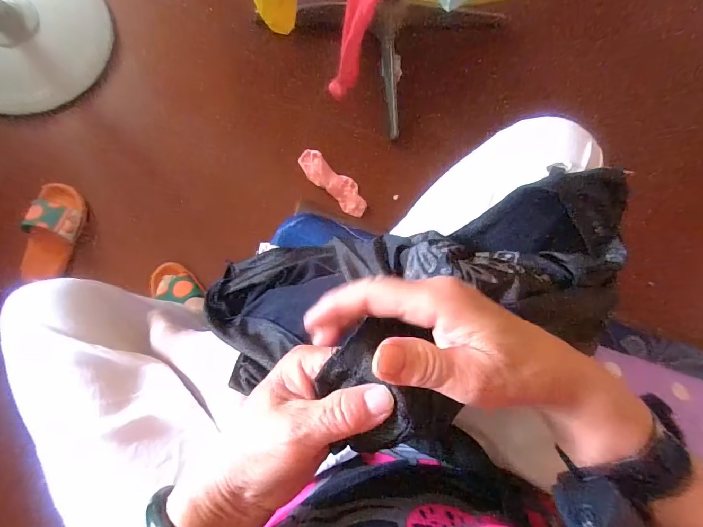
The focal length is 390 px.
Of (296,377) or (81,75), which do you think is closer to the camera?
(296,377)

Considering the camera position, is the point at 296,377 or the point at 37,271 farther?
the point at 37,271

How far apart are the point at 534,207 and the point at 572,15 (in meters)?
0.730

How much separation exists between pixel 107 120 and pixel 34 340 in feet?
2.465

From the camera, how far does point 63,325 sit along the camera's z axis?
0.381 metres

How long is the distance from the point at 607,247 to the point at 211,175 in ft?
2.898

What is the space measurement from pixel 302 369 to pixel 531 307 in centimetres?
17.8

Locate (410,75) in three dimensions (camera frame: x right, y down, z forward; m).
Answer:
(0.153, -0.478, 1.011)

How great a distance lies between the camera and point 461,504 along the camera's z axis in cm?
25.0

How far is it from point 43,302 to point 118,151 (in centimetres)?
65.8

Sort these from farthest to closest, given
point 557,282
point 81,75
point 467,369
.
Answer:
point 81,75 → point 557,282 → point 467,369

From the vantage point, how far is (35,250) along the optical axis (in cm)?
82.1

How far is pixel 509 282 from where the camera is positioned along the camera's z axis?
28.5 cm

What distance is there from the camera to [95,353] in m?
0.371

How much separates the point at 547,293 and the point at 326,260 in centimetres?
20.6

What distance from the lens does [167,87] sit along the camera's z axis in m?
0.932

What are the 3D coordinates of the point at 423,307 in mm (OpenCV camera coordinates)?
(37, 23, 193)

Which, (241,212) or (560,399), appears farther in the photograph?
(241,212)

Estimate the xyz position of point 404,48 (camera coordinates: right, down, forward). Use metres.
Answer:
(0.134, -0.531, 0.984)

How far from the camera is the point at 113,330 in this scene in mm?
425

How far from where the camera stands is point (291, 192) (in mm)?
1018

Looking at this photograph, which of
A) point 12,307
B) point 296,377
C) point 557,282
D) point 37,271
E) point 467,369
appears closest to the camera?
point 467,369

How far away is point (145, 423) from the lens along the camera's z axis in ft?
1.117
